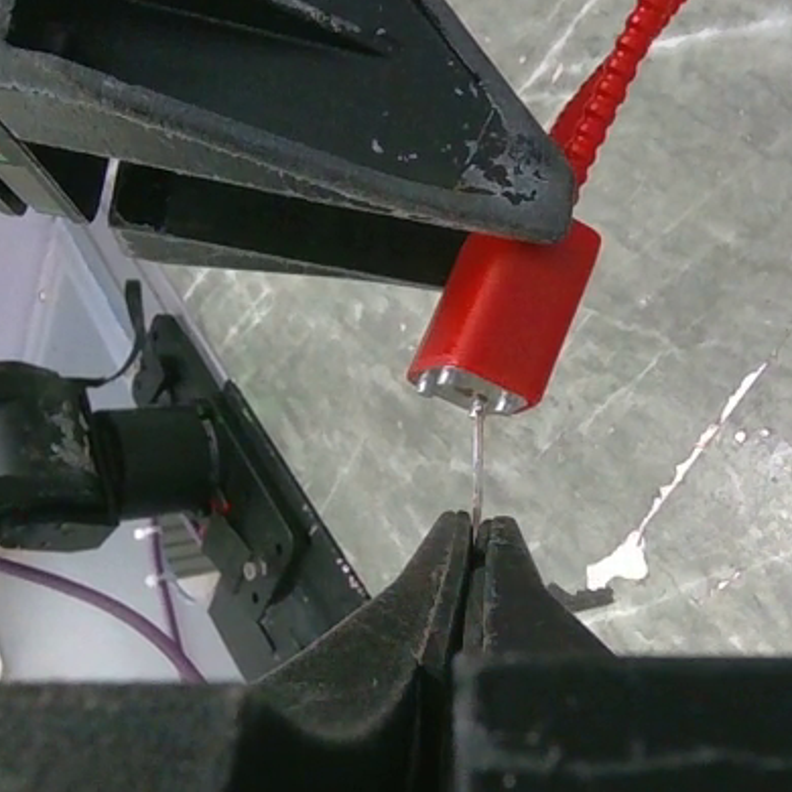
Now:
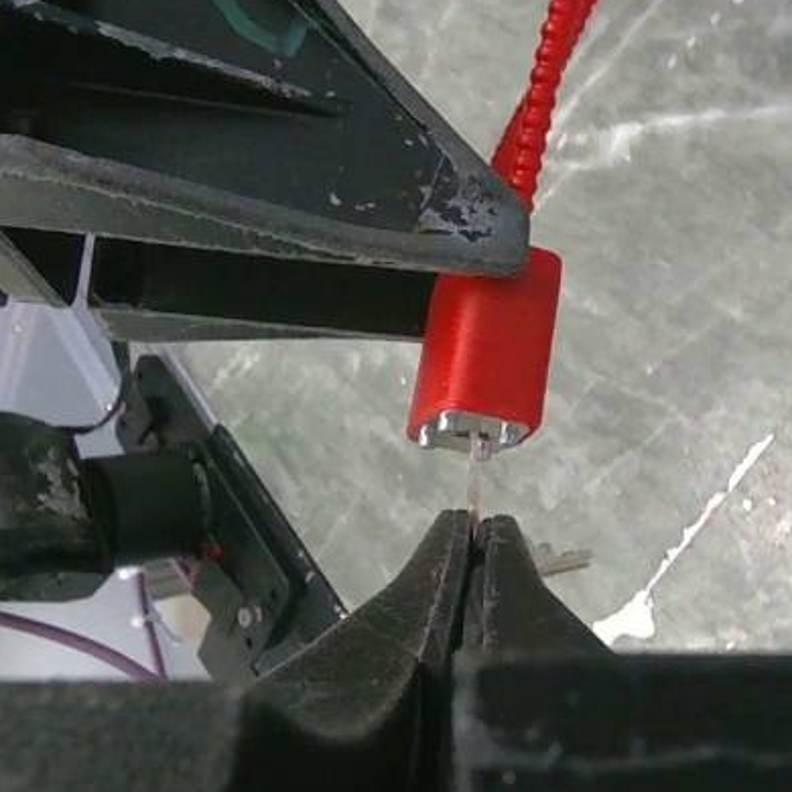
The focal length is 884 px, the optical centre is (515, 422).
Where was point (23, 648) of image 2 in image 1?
[44, 601]
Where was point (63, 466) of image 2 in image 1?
[76, 419]
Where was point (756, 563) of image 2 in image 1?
[749, 498]
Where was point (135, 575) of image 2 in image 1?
[149, 536]
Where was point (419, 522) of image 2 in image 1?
[417, 474]
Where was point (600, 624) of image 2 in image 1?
[593, 568]
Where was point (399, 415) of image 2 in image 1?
[399, 362]
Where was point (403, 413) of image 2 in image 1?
[404, 360]
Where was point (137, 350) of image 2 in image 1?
[151, 308]
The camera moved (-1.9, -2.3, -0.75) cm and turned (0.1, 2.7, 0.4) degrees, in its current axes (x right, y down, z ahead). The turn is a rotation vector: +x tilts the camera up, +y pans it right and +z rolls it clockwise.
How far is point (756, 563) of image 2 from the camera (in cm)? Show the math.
Match in image 1: (749, 498)
Lens distortion: small
Without the rotation = (749, 498) rotated by (-0.1, -2.7, -0.4) degrees = (705, 497)
Shift in y = 497 - 563 = -66 px
Pixels from centre = 497 - 422 = 75 px
Depth = (focal length × move down - pixels from centre × move ahead) / shift = (884 × (-2.3) - 75 × (-0.75)) / (-66) = (-2033.2 - (-56.25)) / (-66) = -1976.95 / (-66) = 30.0 cm
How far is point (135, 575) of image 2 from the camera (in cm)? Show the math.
Match in image 1: (149, 536)
Lens distortion: small
Without the rotation = (149, 536) rotated by (-0.1, -2.7, -0.4) degrees = (100, 543)
Shift in x = 100 - 135 = -35 px
Pixels from centre = 100 - 515 = -415 px
Depth = (focal length × move right - pixels from centre × move ahead) / shift = (884 × (-1.9) - (-415) × (-0.75)) / (-35) = (-1679.6 - 311.25) / (-35) = -1990.85 / (-35) = 56.9 cm
